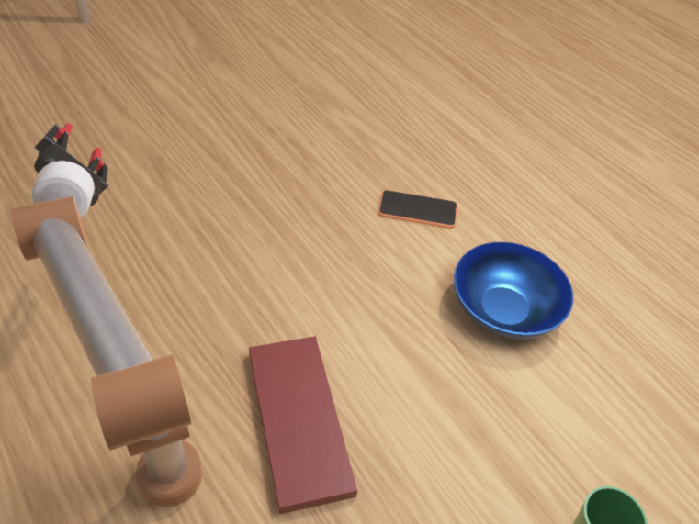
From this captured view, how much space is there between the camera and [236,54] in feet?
5.295

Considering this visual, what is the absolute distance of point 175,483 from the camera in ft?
2.857

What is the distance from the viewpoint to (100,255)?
3.819 ft

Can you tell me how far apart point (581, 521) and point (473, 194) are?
27.29 inches

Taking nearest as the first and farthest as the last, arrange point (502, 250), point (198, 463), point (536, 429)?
1. point (198, 463)
2. point (536, 429)
3. point (502, 250)

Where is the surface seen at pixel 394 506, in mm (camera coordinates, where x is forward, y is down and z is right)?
(907, 333, 61)

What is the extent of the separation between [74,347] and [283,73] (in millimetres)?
834

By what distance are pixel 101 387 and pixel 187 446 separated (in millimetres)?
387

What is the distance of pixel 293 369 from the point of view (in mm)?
1013

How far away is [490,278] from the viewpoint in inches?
46.55

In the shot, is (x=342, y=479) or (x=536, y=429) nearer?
(x=342, y=479)

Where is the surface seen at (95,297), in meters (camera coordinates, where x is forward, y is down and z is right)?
(0.654, 0.035, -0.249)

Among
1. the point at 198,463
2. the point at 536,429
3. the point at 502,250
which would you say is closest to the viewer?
the point at 198,463

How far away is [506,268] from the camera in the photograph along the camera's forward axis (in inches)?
46.78

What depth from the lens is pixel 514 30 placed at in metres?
1.784

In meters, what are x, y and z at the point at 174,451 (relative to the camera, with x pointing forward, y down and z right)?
(0.822, 0.234, -0.216)

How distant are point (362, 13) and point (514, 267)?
0.943 metres

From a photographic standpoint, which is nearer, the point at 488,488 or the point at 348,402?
the point at 488,488

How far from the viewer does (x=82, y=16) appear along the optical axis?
5.390ft

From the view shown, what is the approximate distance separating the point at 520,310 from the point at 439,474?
34.0 centimetres

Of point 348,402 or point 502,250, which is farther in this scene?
point 502,250

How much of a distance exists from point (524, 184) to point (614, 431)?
0.552 metres

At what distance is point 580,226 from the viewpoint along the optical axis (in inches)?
51.17
